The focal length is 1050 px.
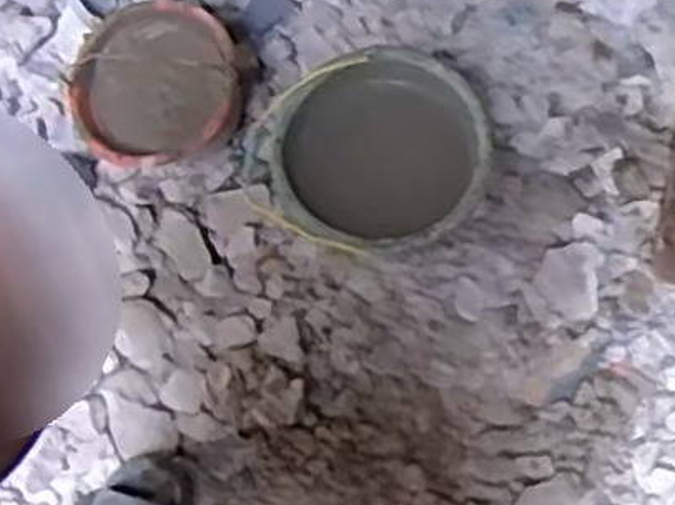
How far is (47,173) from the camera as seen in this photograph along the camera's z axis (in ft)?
5.585

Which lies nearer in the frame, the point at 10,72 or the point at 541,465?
the point at 541,465

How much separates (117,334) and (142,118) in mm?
322

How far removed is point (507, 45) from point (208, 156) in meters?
0.508

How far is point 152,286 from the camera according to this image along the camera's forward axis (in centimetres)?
158.9

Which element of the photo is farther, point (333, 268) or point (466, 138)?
point (333, 268)

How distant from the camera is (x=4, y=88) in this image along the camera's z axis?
5.637 feet

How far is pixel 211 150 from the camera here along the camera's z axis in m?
1.598

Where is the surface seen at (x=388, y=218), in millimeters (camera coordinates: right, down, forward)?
(66, -45, 1357)

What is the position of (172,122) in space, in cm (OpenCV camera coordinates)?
(-24.2, -19.1, 152.3)

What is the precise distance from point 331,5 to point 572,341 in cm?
66.7

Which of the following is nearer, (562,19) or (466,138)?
(466,138)

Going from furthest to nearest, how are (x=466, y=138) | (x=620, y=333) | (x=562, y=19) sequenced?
(x=562, y=19), (x=620, y=333), (x=466, y=138)

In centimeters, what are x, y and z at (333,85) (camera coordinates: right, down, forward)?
(-0.6, -22.7, 140.5)

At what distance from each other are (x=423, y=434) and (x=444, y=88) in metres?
0.478

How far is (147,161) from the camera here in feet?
4.786

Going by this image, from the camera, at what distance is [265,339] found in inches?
60.07

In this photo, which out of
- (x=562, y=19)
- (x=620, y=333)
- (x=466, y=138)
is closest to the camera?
(x=466, y=138)

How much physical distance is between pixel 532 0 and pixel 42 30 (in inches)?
31.94

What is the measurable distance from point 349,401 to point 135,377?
0.311 metres

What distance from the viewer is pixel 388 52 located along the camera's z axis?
54.85 inches

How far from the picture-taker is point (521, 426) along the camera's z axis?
145.3 cm

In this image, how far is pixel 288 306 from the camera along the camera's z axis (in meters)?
1.552
